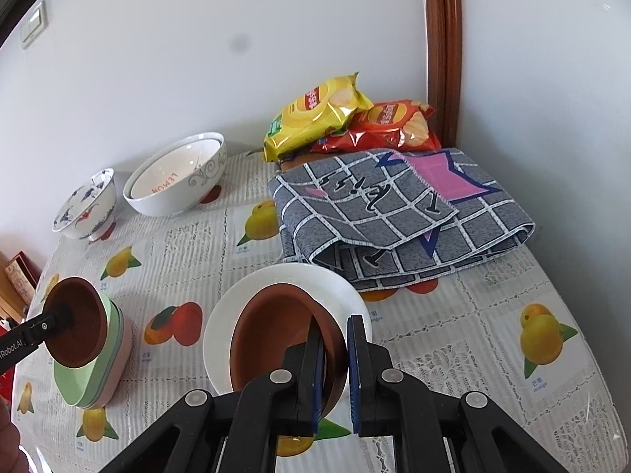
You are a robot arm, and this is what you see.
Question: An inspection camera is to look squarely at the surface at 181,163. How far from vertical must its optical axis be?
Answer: 52 degrees

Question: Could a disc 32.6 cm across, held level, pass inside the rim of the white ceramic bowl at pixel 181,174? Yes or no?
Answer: no

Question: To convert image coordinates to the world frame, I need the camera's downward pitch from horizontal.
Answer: 45 degrees

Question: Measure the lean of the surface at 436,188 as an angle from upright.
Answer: 77 degrees

